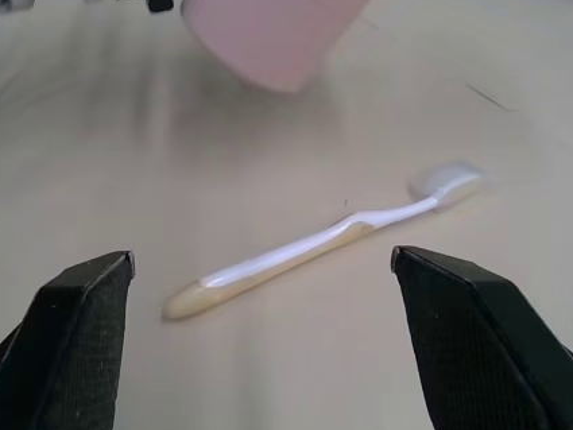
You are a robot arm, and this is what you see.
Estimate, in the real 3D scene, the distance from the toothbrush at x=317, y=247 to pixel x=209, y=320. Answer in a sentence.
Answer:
The direct distance between the toothbrush at x=317, y=247 and pixel x=209, y=320 works out to 6.2 centimetres.
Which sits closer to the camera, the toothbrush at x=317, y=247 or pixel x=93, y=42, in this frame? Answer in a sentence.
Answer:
Out of the toothbrush at x=317, y=247 and pixel x=93, y=42, closest to the camera is the toothbrush at x=317, y=247.
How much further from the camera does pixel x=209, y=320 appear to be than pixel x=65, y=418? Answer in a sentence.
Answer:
Pixel x=209, y=320 is more remote from the camera than pixel x=65, y=418 by 18.5 centimetres.
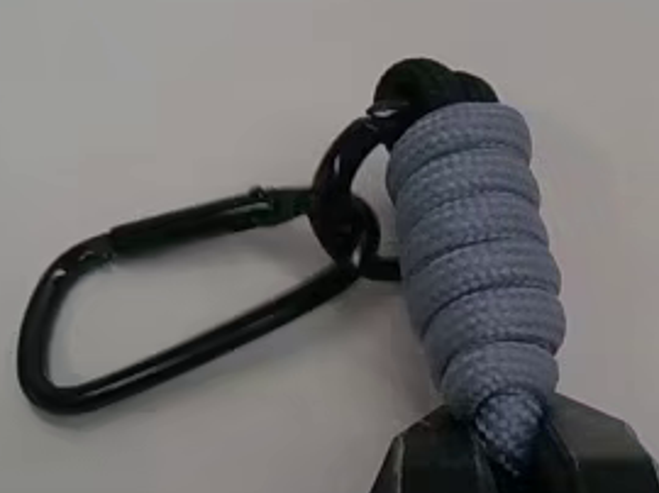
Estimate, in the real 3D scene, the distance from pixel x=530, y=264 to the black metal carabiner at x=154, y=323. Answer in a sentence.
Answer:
The direct distance between pixel x=530, y=264 and the black metal carabiner at x=154, y=323 works out to 5.0 centimetres.
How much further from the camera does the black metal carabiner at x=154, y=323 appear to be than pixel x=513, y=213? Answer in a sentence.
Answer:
The black metal carabiner at x=154, y=323 is more remote from the camera than pixel x=513, y=213 by 2.5 centimetres.
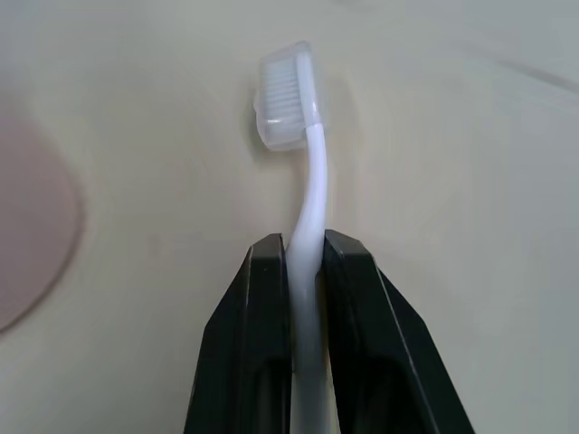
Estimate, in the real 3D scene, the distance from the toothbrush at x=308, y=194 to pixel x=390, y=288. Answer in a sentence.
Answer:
The direct distance between the toothbrush at x=308, y=194 and pixel x=390, y=288 works out to 3.7 centimetres.
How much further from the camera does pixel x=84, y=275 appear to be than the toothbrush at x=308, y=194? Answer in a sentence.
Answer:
Pixel x=84, y=275 is more remote from the camera than the toothbrush at x=308, y=194 by 2.1 centimetres.
